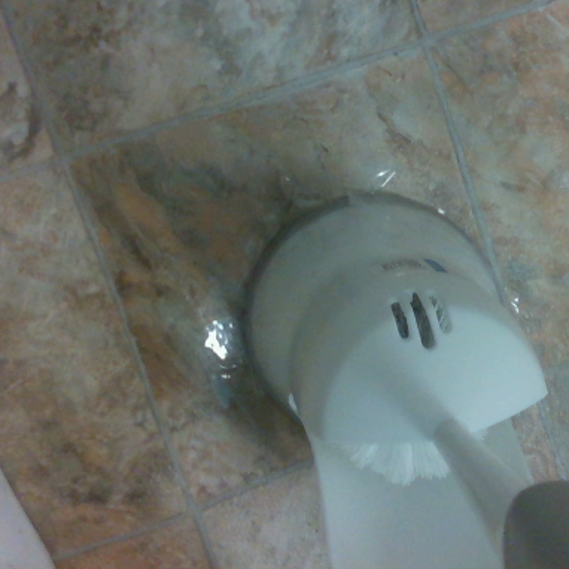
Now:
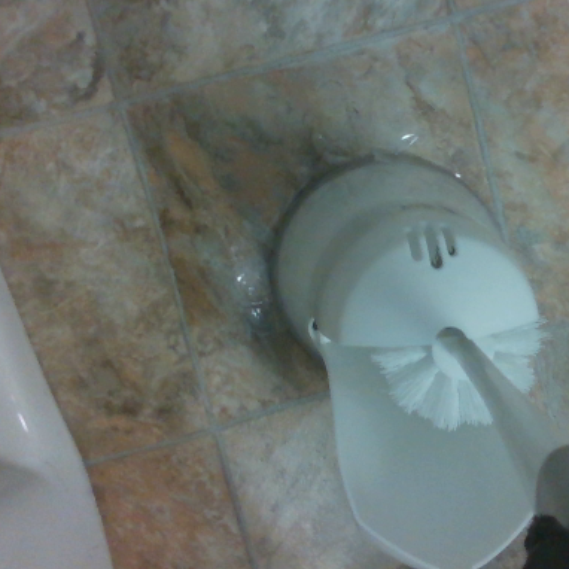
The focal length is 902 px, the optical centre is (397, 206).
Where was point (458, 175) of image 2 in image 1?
[440, 210]
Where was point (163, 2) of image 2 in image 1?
[102, 43]
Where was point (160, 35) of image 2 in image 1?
[102, 80]
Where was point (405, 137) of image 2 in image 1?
[381, 174]
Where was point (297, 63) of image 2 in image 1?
[257, 102]
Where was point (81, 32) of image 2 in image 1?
[12, 82]
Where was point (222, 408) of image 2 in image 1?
[201, 487]
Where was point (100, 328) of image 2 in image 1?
[57, 409]
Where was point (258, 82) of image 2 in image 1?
[215, 126]
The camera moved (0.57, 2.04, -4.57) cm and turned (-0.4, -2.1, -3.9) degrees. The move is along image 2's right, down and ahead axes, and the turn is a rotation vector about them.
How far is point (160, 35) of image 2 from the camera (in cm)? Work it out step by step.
Same point in image 1: (102, 80)
Lens distortion: small
Without the rotation = (102, 80) rotated by (0.4, 2.1, 3.9) degrees = (147, 57)
Parallax in y = 57 - 35 = 22 px
Pixels from centre = 57 - 206 = -149 px
Depth = (focal length * move down - pixels from centre * move ahead) / parallax = (902 * 2.04 - (-149) * (-4.57)) / 22 = (1840.08 - 680.93) / 22 = 1159.15 / 22 = 52.7 cm
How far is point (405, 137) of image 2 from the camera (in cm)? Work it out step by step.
Same point in image 1: (381, 174)
Lens distortion: small
Without the rotation = (381, 174) rotated by (0.4, 2.1, 3.9) degrees = (416, 168)
Parallax in y = 168 - 137 = 31 px
Pixels from centre = 168 - 206 = -38 px
Depth = (focal length * move down - pixels from centre * move ahead) / parallax = (902 * 2.04 - (-38) * (-4.57)) / 31 = (1840.08 - 173.66) / 31 = 1666.42 / 31 = 53.8 cm
